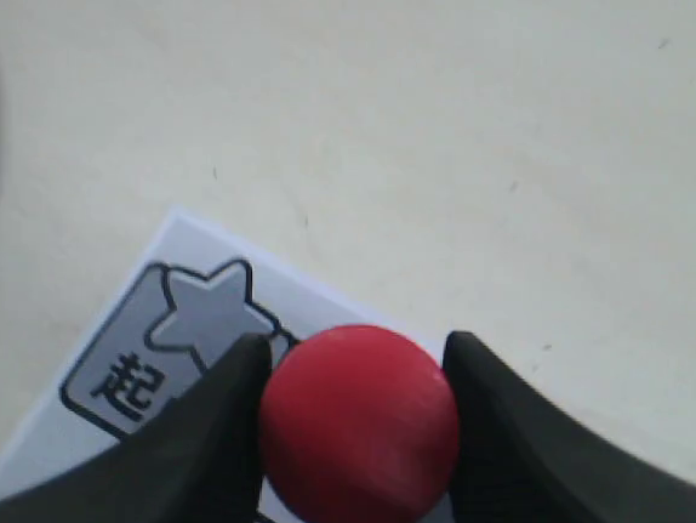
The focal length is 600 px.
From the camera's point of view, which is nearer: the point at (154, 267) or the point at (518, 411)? The point at (518, 411).
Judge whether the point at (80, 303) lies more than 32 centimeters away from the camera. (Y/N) N.
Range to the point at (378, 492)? 10.0 centimeters.
